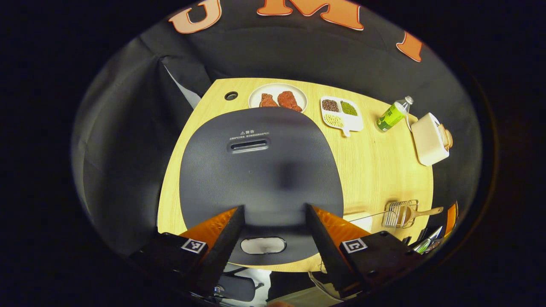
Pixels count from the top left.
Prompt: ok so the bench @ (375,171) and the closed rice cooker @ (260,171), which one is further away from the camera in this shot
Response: the bench

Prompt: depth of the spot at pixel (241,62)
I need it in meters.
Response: 0.498 meters

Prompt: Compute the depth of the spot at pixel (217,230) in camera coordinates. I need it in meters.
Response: 0.095 meters

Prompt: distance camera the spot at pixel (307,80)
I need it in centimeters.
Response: 51.7 centimeters

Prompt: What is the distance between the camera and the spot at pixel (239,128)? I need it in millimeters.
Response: 194 millimeters

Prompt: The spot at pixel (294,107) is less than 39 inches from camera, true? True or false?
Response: true

